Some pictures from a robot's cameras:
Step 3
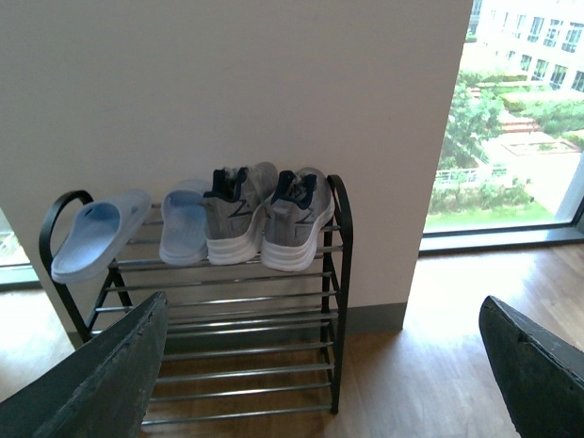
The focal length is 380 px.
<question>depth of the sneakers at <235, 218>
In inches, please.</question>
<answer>about 20.2 in</answer>
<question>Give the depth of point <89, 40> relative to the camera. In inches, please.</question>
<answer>about 19.9 in</answer>
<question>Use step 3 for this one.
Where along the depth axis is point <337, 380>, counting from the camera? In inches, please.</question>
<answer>about 31.1 in</answer>
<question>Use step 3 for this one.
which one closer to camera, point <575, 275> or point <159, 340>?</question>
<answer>point <159, 340></answer>
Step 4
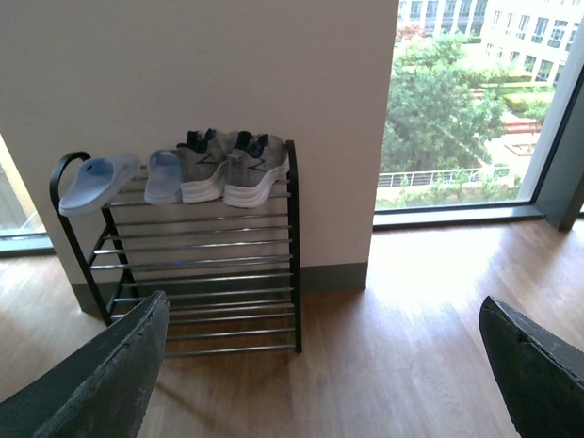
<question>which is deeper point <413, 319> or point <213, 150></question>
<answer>point <413, 319></answer>
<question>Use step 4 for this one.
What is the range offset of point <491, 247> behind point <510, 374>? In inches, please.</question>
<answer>about 50.3 in</answer>
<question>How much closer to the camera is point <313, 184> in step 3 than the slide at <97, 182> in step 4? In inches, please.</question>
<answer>6.7 in</answer>
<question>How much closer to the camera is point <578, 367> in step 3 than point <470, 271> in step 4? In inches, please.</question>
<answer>46.7 in</answer>
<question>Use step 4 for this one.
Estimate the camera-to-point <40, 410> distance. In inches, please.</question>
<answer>about 2.4 in</answer>
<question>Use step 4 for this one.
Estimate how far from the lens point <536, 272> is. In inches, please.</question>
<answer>about 49.3 in</answer>
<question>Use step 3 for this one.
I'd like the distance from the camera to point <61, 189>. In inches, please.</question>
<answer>about 24.4 in</answer>
